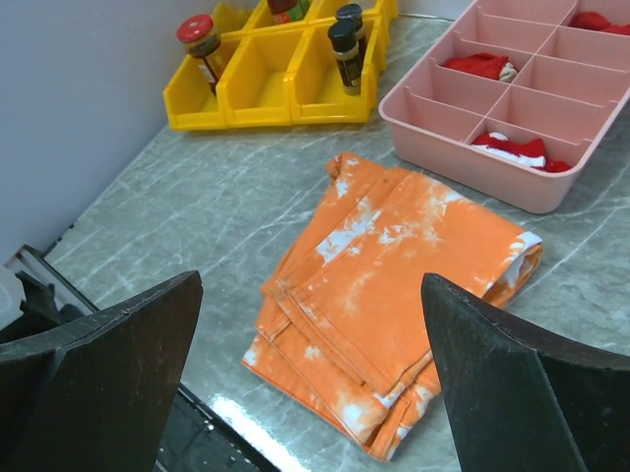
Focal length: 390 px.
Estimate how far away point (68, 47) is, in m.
0.618
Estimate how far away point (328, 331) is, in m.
0.403
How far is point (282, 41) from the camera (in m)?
0.671
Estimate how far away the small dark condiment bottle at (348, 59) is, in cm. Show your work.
Actual size ≈ 10.9 cm
Edges: (339, 22), (357, 93)
Apparent size = √((357 - 339)² + (93 - 22)²) = 73 px
Distance from the camera = focal length · actual size / apparent size = 390 · 10.9 / 73 = 58.2 cm
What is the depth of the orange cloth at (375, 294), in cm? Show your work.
Actual size ≈ 28.1 cm
Edges: (299, 402), (451, 189)
Apparent size = √((451 - 299)² + (402 - 189)²) = 262 px
Distance from the camera = focal length · actual size / apparent size = 390 · 28.1 / 262 = 41.8 cm
